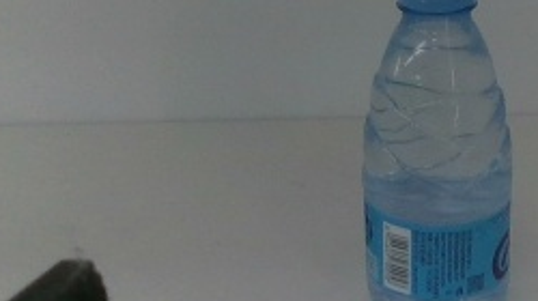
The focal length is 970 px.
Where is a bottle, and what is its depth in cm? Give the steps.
Location: (437, 142)
Edge pixels: (364, 150), (508, 150)
Size in pixels = 508 − 364 = 144 px
Actual size ≈ 6.0 cm
Distance = focal length × actual size / size in pixels = 970 × 6.0 / 144 = 40.4 cm
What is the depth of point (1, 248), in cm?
50.8
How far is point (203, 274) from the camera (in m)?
0.478
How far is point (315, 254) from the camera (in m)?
0.492
